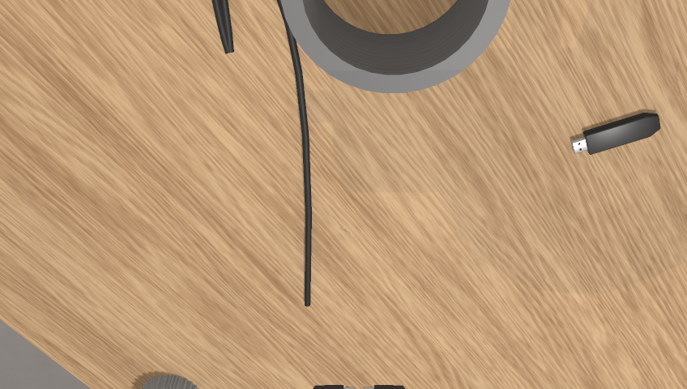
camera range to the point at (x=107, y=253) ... 417 millimeters
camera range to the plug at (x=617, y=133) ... 357 millimeters
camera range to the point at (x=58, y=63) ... 348 millimeters
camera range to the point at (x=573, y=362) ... 460 millimeters
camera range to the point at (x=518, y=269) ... 416 millimeters
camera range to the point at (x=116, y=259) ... 420 millimeters
